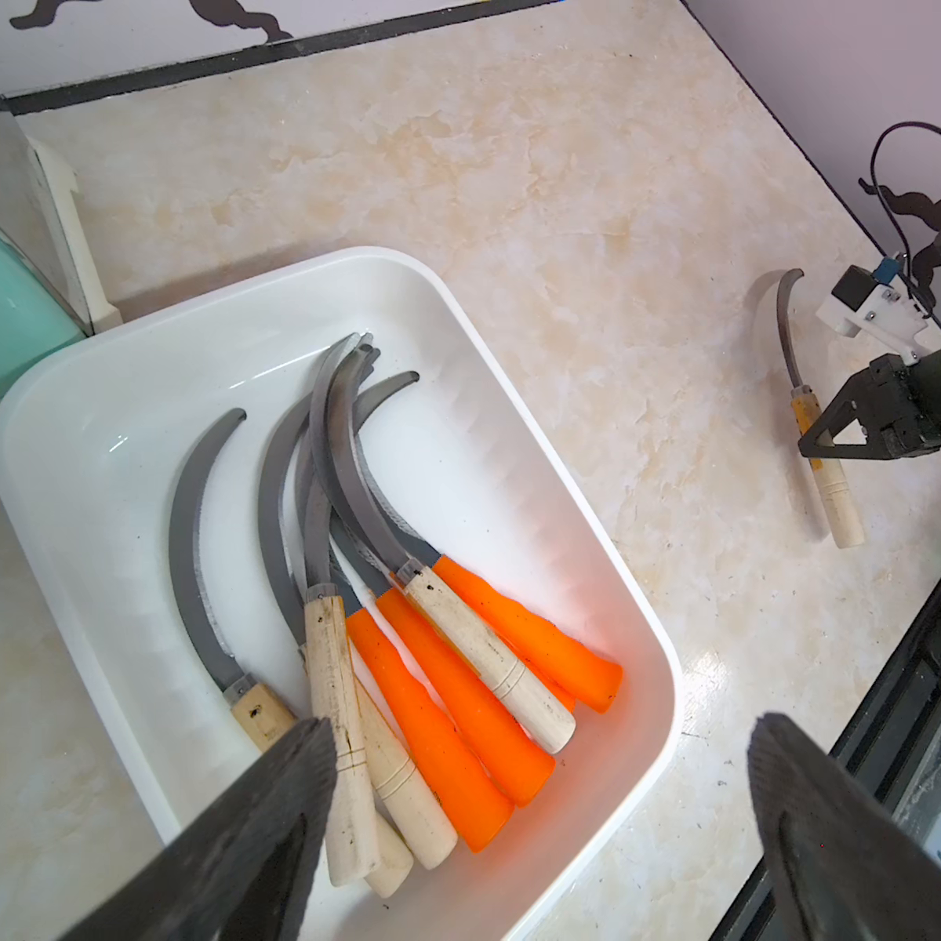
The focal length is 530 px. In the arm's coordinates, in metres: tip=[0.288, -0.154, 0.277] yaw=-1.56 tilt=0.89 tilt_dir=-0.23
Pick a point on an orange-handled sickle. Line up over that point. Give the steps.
Orange-handled sickle: at (476, 805)
Where the gripper would land: (420, 699)
Offset right in the image ~ 0.034 m
Offset up in the image ~ -0.052 m
Image right, in the arm's axes = (cos(yaw), sin(yaw)) = (cos(-1.56), sin(-1.56)) = (0.011, -1.000)
Image up, in the arm's axes = (-sin(yaw), cos(yaw)) = (1.000, 0.011)
Move = offset right * image right + offset up * image up = 0.034 * (0.011, -1.000) + (-0.052) * (1.000, 0.011) = (-0.052, -0.035) m
New position = tip + move = (0.288, -0.154) + (-0.052, -0.035) = (0.236, -0.189) m
Length of the move = sqrt((-0.052)**2 + (-0.035)**2) = 0.063 m
Lined up to begin with (within 0.02 m)? 0.063 >= 0.02, so no
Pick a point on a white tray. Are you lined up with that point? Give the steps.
White tray: at (104, 416)
Where the gripper would land: (420, 699)
Offset right in the image ~ -0.189 m
Offset up in the image ~ 0.138 m
Image right, in the arm's axes = (cos(yaw), sin(yaw)) = (cos(-1.56), sin(-1.56)) = (0.011, -1.000)
Image up, in the arm's axes = (-sin(yaw), cos(yaw)) = (1.000, 0.011)
Move = offset right * image right + offset up * image up = -0.189 * (0.011, -1.000) + 0.138 * (1.000, 0.011) = (0.136, 0.191) m
New position = tip + move = (0.288, -0.154) + (0.136, 0.191) = (0.424, 0.037) m
Length of the move = sqrt(0.136**2 + 0.191**2) = 0.234 m
Lined up (within 0.02 m)? 0.234 >= 0.02, so no
